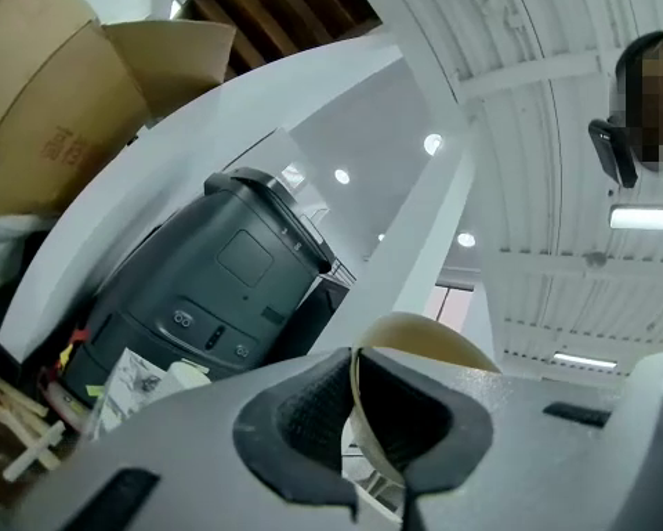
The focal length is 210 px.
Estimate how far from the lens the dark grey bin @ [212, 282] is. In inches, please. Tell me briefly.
The dark grey bin @ [212, 282] sits about 21.8 inches away.
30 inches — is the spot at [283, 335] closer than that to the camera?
No
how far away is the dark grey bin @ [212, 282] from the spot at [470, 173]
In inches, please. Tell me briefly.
About 59.1 inches.
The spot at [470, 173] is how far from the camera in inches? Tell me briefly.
It's 43.7 inches away.
